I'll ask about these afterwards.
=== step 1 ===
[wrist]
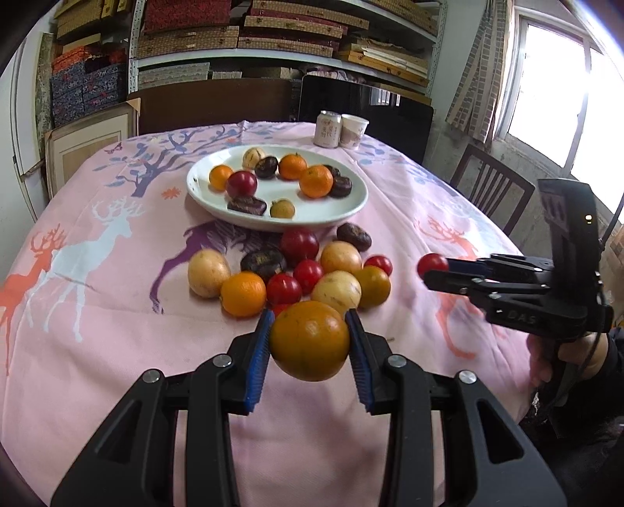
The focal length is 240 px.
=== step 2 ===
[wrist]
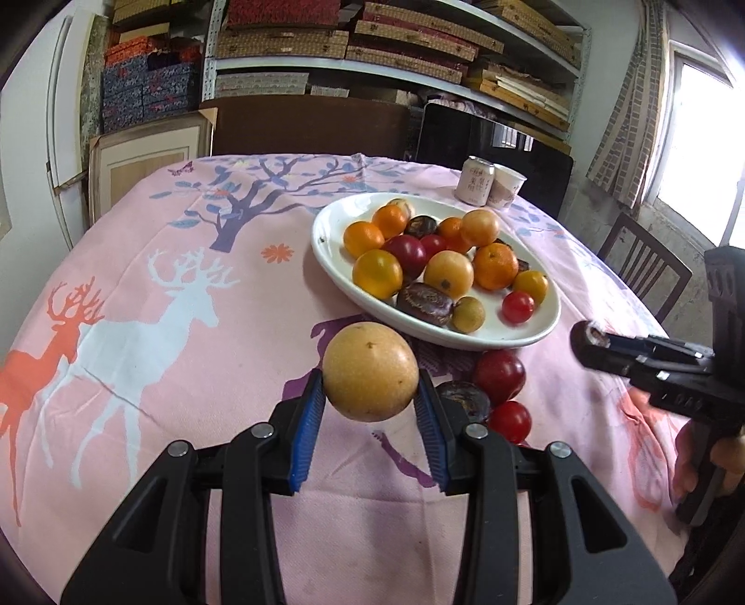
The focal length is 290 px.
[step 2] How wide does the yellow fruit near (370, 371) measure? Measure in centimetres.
Roughly 4 cm.
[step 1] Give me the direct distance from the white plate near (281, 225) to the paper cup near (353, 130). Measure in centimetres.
Roughly 44 cm.
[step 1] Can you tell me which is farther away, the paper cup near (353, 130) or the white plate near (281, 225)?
The paper cup.
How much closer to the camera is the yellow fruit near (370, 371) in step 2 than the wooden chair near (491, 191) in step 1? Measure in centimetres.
66 cm.
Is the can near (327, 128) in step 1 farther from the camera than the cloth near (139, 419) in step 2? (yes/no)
Yes.
